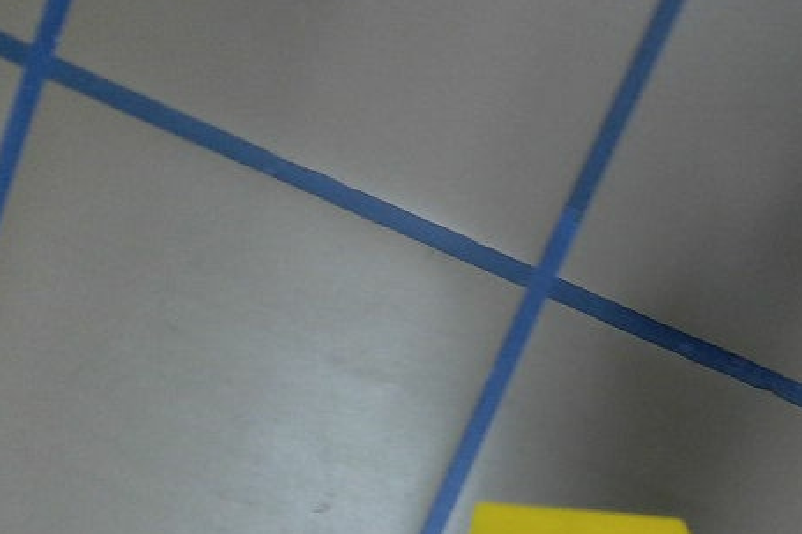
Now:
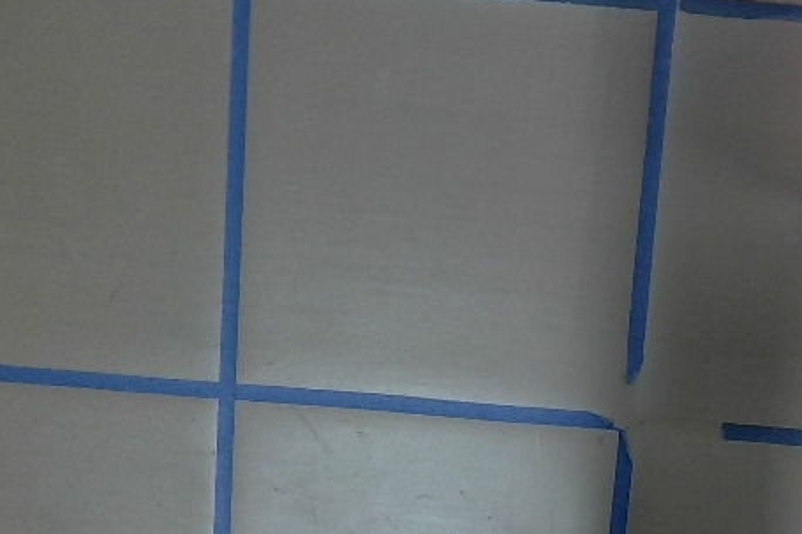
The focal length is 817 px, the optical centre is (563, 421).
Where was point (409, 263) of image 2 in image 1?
out of view
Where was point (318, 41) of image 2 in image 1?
[593, 390]
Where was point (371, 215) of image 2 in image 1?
out of view
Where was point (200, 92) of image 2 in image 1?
[434, 399]
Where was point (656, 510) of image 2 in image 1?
out of view
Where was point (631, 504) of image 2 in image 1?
out of view
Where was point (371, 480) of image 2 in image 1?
out of view
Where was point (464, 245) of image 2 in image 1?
out of view
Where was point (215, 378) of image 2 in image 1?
out of view
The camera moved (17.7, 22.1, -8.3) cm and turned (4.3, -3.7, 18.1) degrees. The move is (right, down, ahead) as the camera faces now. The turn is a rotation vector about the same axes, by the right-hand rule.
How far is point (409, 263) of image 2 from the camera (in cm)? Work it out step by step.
Same point in image 1: out of view, so can't triangulate
Depth ≈ 47.7 cm
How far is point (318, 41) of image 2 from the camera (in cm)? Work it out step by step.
Same point in image 1: (593, 390)
Lens distortion: small
Without the rotation = (593, 390) rotated by (-4.3, 3.7, -18.1) degrees = (644, 434)
Shift in y = 434 - 41 = 393 px
Pixels from centre = 434 - 421 = 13 px
Depth = (focal length * move down - pixels from centre * move ahead) / shift = (817 * 22.1 - 13 * (-8.3)) / 393 = (18055.7 - (-107.9)) / 393 = 18163.6 / 393 = 46.2 cm
